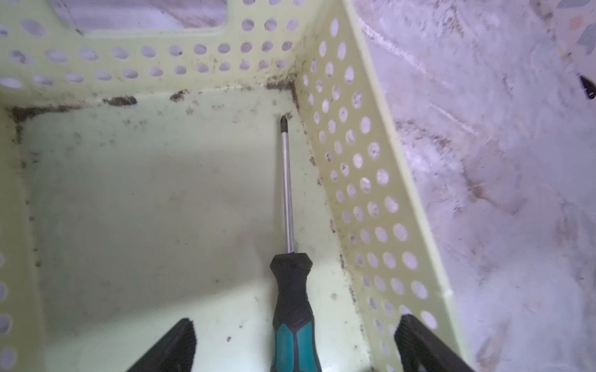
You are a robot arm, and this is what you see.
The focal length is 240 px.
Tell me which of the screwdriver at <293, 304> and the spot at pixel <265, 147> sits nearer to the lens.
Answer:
Should be the screwdriver at <293, 304>.
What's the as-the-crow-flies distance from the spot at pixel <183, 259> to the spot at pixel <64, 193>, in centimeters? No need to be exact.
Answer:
~8 centimeters
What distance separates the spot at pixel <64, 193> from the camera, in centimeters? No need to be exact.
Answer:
That's 14 centimeters.
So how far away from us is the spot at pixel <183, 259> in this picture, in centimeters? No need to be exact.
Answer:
It's 15 centimeters away.
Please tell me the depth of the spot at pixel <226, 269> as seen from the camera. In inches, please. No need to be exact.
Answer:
6 inches.
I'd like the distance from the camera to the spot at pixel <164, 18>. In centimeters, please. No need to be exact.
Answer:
Approximately 19 centimeters.
